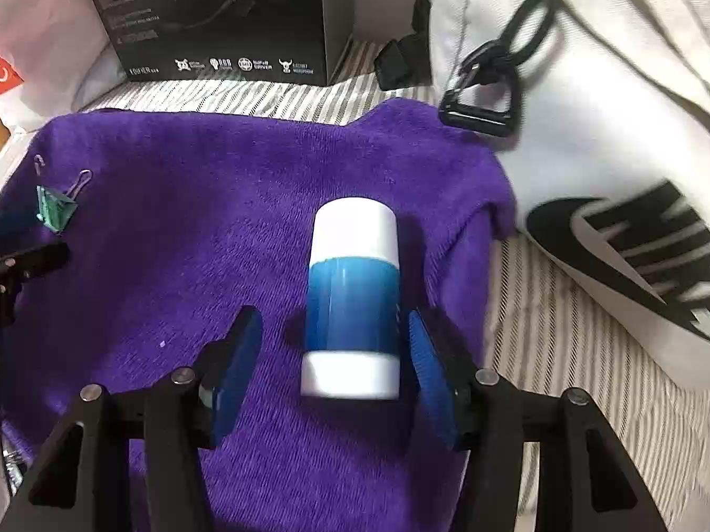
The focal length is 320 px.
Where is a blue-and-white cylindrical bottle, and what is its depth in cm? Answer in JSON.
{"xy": [352, 300], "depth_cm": 11.0}
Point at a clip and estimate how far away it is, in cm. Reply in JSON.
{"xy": [56, 207], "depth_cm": 15.8}
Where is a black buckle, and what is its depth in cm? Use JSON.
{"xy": [480, 98], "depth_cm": 10.9}
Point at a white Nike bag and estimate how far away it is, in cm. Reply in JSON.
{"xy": [592, 135], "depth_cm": 8.4}
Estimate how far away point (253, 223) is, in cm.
16.4
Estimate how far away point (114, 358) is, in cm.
13.0
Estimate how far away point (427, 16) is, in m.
0.21
